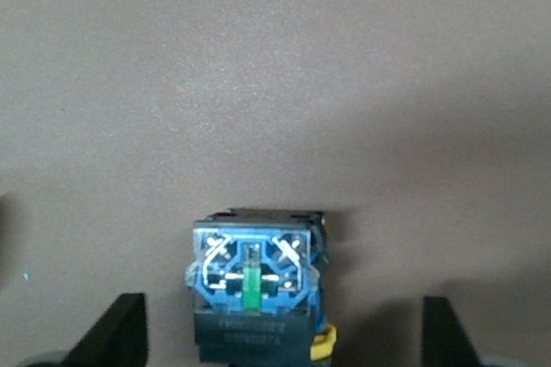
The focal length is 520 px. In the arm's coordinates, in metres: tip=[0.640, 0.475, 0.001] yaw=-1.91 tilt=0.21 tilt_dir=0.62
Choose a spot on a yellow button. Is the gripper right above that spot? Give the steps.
Yellow button: pixel (323, 343)
Spot straight below the gripper: (289, 311)
Offset right in the picture ≈ 0.014 m
Offset up in the picture ≈ -0.001 m
Picture right, in the arm's axes = (cos(yaw), sin(yaw)) = (cos(-1.91), sin(-1.91)) = (-0.333, -0.943)
Picture up, in the arm's axes = (-sin(yaw), cos(yaw)) = (0.943, -0.333)
Move = offset right × picture right + offset up × picture up = 0.014 × (-0.333, -0.943) + (-0.001) × (0.943, -0.333) = (-0.006, -0.013) m
New position = tip + move = (0.640, 0.475) + (-0.006, -0.013) = (0.634, 0.462) m
Distance to move = √((-0.006)² + (-0.013)²) = 0.014 m
Lined up (within 0.02 m)? 0.014 < 0.02, so yes
